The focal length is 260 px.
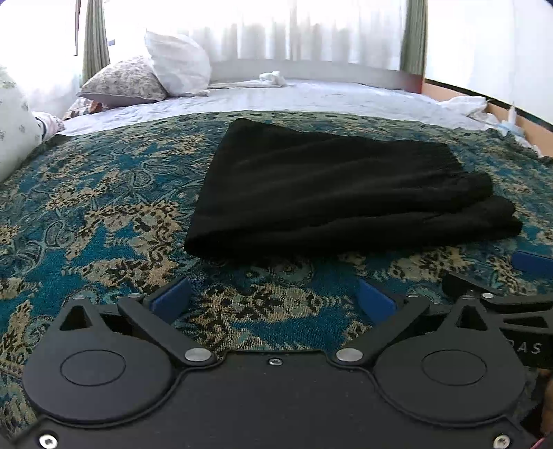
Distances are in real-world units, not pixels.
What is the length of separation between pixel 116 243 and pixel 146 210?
0.162 ft

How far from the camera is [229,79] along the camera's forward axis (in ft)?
4.718

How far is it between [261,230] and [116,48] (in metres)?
1.852

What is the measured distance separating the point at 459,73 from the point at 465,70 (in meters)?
0.060

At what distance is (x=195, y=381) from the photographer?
0.161 feet

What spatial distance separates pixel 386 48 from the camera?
4.520 feet

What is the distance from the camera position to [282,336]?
123 millimetres

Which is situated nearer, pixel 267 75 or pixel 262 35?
pixel 267 75

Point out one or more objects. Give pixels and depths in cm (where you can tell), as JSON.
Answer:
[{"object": "teal patterned bedspread", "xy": [103, 214], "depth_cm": 21.1}, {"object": "folded black knit pants", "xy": [331, 193]}]

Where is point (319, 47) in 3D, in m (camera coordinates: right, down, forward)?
(0.284, -1.093, 1.387)

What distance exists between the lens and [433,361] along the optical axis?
49mm

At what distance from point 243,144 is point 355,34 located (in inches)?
64.10

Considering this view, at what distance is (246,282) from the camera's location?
0.154m

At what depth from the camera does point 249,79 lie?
145.3cm

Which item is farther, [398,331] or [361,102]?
[361,102]

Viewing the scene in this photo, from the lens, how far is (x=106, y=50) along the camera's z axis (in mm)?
1137

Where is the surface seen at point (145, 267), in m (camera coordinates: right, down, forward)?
(-0.089, 0.035, 0.158)

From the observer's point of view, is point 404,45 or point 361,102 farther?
point 404,45
